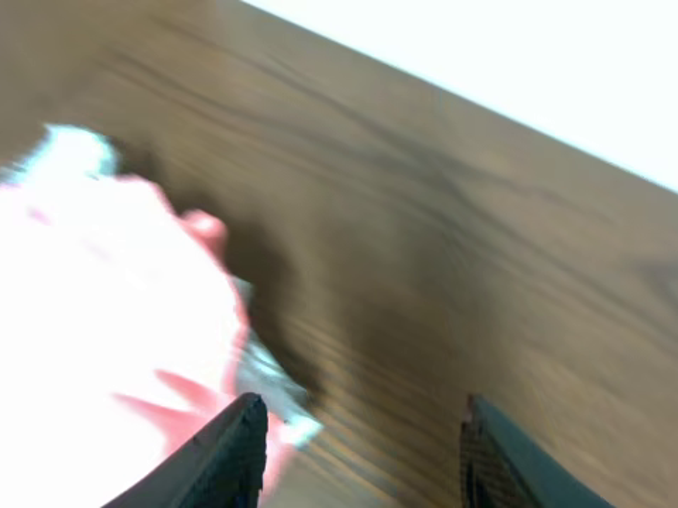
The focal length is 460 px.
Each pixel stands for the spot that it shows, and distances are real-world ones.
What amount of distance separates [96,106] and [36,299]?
0.896 ft

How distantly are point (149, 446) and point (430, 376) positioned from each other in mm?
187

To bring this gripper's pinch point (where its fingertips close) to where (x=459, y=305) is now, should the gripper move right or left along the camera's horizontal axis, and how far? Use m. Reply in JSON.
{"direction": "right", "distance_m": 0.087}

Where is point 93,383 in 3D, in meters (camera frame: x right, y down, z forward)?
(-0.102, 0.054, 0.194)

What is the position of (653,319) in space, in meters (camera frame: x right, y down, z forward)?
(0.240, 0.050, 0.340)

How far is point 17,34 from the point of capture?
1.460 feet

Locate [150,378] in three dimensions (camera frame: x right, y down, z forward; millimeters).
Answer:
(-81, 54, 200)

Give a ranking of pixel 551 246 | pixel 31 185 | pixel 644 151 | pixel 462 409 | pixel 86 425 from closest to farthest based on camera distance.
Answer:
pixel 86 425
pixel 31 185
pixel 462 409
pixel 551 246
pixel 644 151

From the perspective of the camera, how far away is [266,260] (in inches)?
13.73

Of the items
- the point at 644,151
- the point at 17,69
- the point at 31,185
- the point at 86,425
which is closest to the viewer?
the point at 86,425

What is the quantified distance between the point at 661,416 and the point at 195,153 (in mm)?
407

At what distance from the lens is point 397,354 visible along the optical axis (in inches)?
12.54

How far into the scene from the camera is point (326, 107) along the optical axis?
42.7 centimetres

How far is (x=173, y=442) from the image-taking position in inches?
7.50

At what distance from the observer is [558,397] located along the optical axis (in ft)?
1.013

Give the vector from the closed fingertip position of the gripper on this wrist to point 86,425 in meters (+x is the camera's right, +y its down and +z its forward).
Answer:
(-0.105, 0.036, 0.094)

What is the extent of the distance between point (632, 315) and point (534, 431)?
12.5 cm

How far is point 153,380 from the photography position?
0.656 ft

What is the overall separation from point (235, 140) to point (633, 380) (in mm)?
365

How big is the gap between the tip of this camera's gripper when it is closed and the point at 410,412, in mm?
221

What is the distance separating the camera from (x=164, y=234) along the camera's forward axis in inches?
9.43

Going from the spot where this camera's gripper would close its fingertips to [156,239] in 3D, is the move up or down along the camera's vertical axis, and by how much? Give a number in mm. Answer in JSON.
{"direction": "up", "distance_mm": 42}

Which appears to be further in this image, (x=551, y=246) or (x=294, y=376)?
(x=551, y=246)

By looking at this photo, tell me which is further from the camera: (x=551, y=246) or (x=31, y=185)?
(x=551, y=246)

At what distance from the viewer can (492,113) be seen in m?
0.434

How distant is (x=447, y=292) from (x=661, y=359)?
0.537 ft

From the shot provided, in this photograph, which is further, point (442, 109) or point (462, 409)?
point (442, 109)
